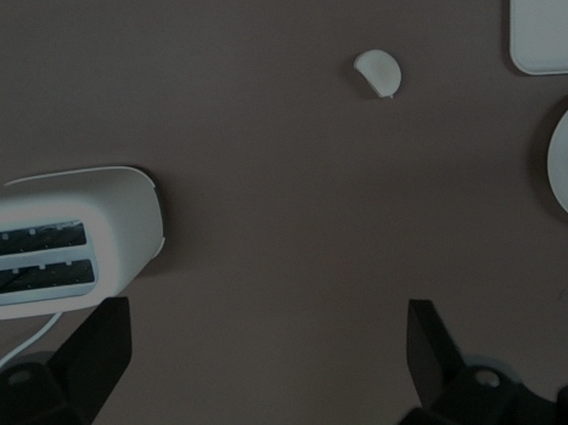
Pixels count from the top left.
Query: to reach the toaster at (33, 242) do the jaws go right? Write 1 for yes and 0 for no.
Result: 0
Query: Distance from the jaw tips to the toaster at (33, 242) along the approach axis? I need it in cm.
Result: roughly 34.1 cm
